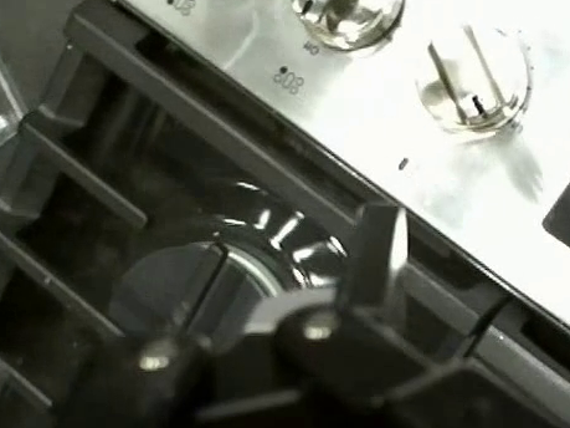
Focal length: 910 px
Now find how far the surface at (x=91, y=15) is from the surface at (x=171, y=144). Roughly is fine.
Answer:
7cm
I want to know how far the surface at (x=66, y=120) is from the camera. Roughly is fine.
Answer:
50cm
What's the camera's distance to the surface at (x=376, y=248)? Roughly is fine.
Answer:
14cm
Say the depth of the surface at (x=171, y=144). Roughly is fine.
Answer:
49cm
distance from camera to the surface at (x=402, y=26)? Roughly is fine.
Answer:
42cm
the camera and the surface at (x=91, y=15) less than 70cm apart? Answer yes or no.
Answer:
yes
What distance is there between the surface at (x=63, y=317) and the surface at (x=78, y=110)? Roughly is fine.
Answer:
11cm
